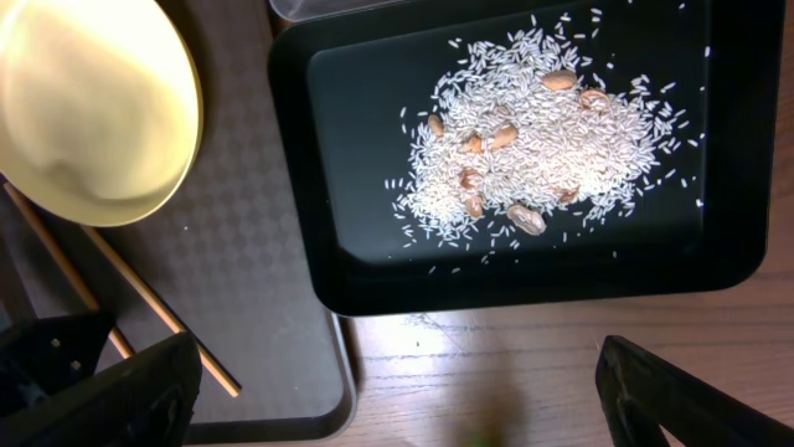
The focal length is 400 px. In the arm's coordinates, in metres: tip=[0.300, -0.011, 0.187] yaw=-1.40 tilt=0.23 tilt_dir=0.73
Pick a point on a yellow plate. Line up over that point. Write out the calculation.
Yellow plate: at (86, 112)
Spot straight below the gripper: (429, 207)
Error right in the image ≈ -0.261 m
Error up in the image ≈ 0.066 m
Image right, in the arm's axes = (cos(yaw), sin(yaw)) = (cos(-1.40), sin(-1.40)) = (0.170, -0.985)
Image up, in the arm's axes = (-sin(yaw), cos(yaw)) = (0.985, 0.170)
Move = error right × image right + error up × image up = -0.261 × (0.170, -0.985) + 0.066 × (0.985, 0.170) = (0.021, 0.268) m
New position = tip + move = (0.300, -0.011) + (0.021, 0.268) = (0.321, 0.257) m
Distance to move = √(0.021² + 0.268²) = 0.269 m
Lined up before moving (within 0.02 m)? 0.269 ≥ 0.02, so no
